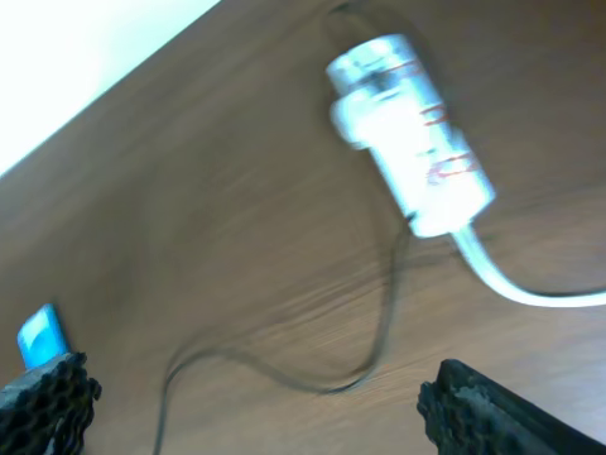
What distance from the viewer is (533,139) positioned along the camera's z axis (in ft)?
1.276

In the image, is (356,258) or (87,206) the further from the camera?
(87,206)

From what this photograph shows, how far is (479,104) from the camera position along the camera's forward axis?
1.342ft

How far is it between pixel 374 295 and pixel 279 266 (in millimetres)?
105

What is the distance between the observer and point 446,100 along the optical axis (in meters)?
0.419

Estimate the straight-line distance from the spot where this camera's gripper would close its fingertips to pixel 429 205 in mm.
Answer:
320

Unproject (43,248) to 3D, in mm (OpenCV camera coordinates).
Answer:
(-387, 31, 575)

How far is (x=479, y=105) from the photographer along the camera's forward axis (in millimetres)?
409

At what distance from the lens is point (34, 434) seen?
2.77 inches

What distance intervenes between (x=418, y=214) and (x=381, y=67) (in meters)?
0.152

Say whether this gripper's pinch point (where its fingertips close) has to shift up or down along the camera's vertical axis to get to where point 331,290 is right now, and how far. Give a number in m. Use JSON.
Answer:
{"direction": "down", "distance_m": 0.030}

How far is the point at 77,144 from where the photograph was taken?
58.4 centimetres

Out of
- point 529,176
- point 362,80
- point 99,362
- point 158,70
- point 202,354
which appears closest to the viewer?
point 529,176

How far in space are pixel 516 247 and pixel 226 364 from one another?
0.313 meters

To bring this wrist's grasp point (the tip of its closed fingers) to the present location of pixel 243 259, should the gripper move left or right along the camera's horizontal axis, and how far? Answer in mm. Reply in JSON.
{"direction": "left", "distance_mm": 60}

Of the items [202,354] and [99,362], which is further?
[99,362]

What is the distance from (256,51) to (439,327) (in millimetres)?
378

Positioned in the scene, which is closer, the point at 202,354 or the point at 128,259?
the point at 202,354

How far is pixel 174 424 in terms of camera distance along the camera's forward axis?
1.510ft

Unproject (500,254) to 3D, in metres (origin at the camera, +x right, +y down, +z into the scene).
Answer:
(0.175, 0.024, 0.383)

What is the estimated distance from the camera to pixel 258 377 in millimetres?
437

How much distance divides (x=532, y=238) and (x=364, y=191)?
0.508 ft

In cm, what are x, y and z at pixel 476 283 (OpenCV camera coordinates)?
(15.6, 5.1, 38.6)

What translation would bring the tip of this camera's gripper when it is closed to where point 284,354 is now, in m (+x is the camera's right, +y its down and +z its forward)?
(-0.011, 0.099, 0.337)

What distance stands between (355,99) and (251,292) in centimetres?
22.9

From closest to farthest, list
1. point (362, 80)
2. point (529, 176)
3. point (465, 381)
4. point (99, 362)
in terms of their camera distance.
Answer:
point (465, 381)
point (529, 176)
point (362, 80)
point (99, 362)

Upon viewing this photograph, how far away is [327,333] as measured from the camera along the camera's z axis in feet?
1.381
